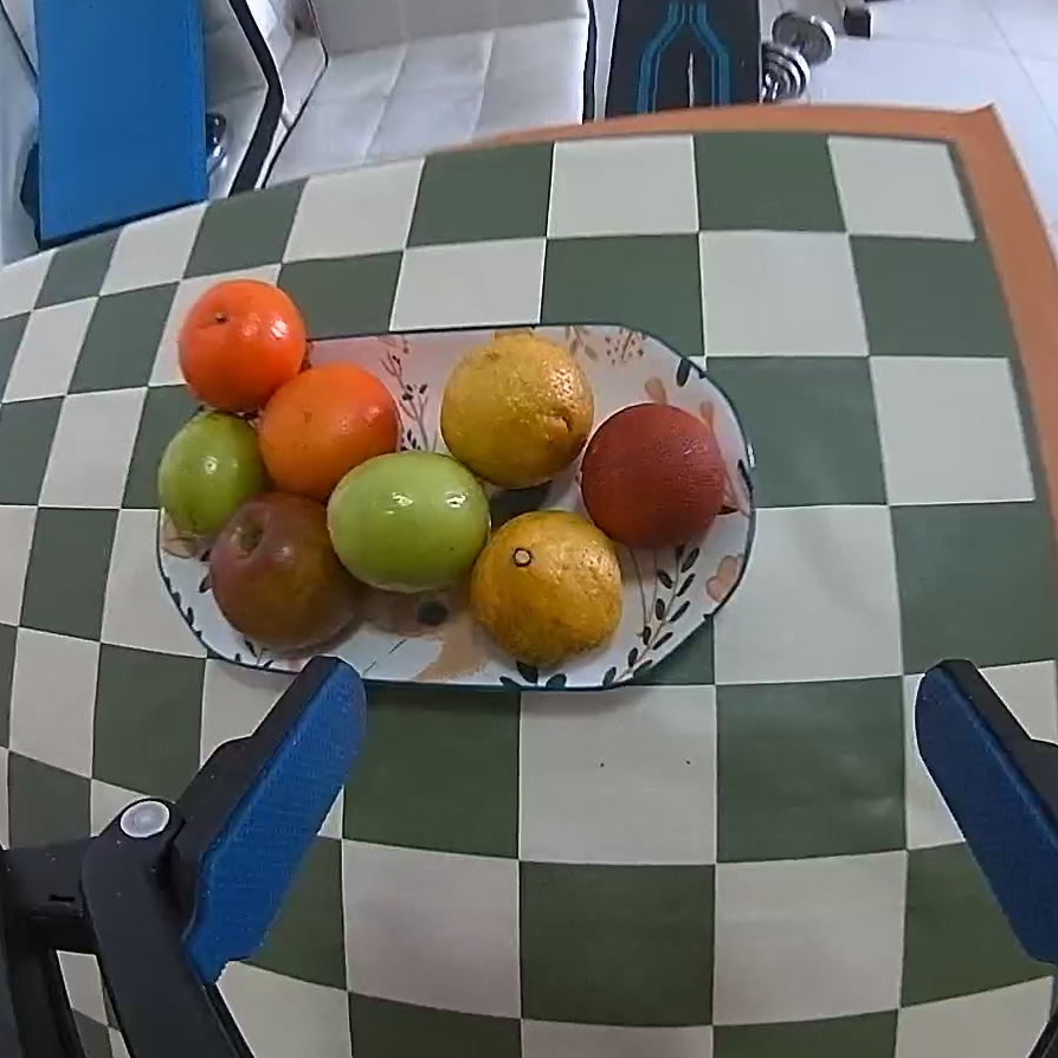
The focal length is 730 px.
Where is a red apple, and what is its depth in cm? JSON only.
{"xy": [279, 568], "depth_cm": 24.5}
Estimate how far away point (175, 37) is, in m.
0.67
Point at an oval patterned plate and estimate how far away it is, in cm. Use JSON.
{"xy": [703, 572], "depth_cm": 28.0}
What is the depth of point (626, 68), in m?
1.22
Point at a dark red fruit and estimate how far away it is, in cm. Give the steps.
Position in the image: (652, 473)
Opposite edges: (581, 490), (725, 462)
Apparent size = sqrt((725 - 581)^2 + (490 - 462)^2) = 147 px
Physical size ≈ 5.3 cm
Depth = focal length * physical size / apparent size = 730 * 5.3 / 147 = 26.3 cm
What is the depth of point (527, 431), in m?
0.26
